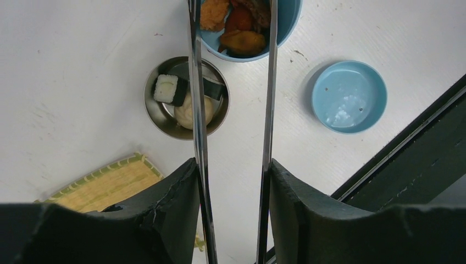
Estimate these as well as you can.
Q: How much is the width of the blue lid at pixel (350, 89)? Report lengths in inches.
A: 4.3 in
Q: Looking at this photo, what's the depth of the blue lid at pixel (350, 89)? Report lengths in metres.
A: 0.380 m
